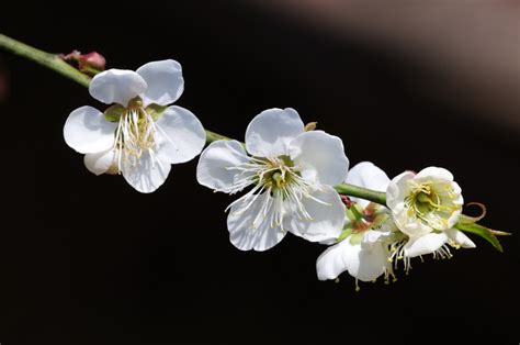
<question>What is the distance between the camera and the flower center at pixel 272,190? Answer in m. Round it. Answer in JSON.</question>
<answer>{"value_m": 0.17}</answer>
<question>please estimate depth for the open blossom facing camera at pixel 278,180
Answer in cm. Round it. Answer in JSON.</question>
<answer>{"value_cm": 17}</answer>
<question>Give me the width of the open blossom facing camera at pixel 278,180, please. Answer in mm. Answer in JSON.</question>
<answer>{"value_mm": 24}</answer>
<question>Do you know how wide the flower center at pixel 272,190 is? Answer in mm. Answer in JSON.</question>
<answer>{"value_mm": 17}</answer>
